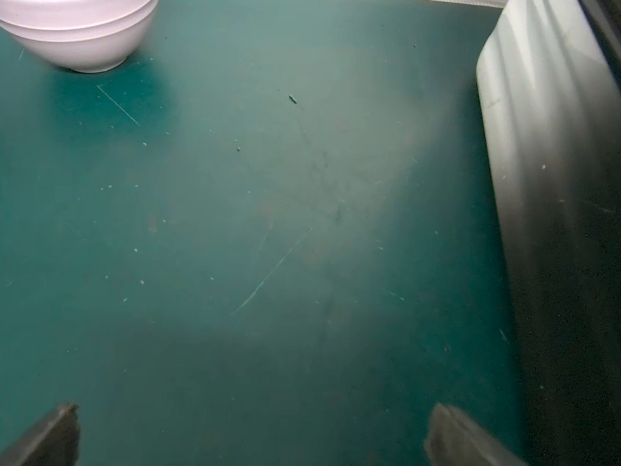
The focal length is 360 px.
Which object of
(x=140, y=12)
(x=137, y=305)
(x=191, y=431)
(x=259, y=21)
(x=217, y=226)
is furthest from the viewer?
(x=259, y=21)

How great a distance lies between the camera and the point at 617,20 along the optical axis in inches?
5.87

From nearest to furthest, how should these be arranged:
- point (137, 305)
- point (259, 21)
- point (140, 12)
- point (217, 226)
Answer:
point (137, 305) → point (217, 226) → point (140, 12) → point (259, 21)

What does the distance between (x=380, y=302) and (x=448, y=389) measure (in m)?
0.044

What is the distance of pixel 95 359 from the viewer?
14.9 cm

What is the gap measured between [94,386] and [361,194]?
170 millimetres

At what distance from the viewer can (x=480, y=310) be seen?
19.6 centimetres

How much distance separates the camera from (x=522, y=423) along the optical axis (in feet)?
0.550

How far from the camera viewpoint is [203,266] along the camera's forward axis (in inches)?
7.18

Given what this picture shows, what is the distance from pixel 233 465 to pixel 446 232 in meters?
0.160

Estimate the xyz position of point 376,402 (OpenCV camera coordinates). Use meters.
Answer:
(0.027, 0.067, 0.161)

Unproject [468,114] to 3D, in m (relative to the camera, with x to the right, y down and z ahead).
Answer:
(0.115, -0.083, 0.290)

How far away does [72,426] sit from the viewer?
87mm

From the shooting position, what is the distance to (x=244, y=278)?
7.20 inches

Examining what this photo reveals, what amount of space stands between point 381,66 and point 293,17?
0.337ft

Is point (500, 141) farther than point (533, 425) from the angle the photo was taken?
Yes

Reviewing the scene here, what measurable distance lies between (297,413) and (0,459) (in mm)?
107

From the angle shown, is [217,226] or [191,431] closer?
[191,431]

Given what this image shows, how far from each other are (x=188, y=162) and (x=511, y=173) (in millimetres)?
190

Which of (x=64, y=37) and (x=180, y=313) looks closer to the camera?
(x=180, y=313)

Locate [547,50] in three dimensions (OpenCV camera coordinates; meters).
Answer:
(0.119, -0.088, 0.203)

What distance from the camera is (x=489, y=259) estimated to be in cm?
21.6

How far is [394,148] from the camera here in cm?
25.7
